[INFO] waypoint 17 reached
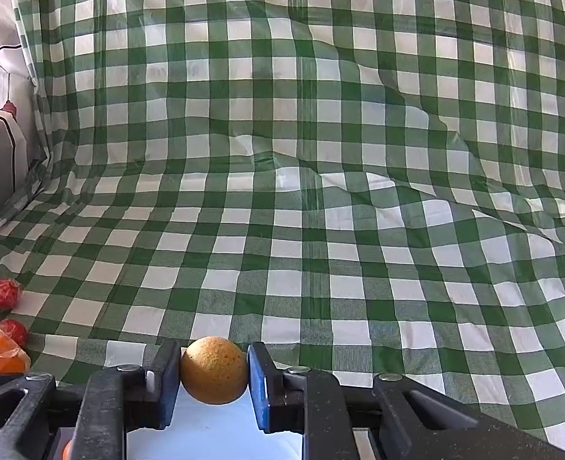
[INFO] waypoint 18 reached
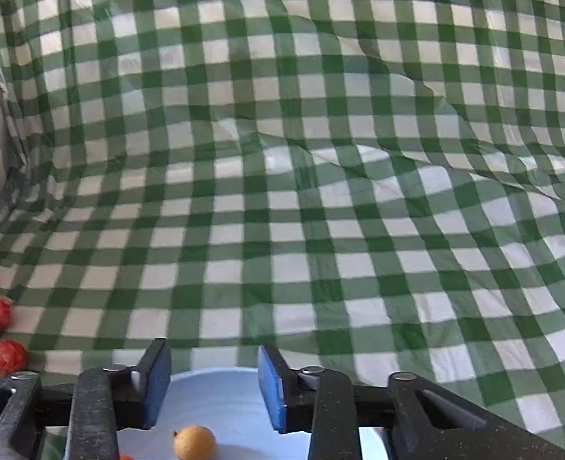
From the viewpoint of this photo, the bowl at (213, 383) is 25.9 centimetres away.
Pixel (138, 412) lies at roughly 8.6 centimetres from the camera.
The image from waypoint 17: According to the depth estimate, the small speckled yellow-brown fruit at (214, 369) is 11.6 centimetres from the camera.
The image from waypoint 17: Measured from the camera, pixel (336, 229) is 48.8 centimetres away.
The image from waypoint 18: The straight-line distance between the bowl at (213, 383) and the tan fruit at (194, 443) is 4.7 centimetres.
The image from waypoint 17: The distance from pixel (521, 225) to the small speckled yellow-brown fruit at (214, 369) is 49.2 centimetres.
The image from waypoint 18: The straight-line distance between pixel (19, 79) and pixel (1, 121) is 7.8 centimetres.
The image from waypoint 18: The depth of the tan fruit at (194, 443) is 22.0 centimetres.
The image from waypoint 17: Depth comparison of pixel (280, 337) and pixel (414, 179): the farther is pixel (414, 179).
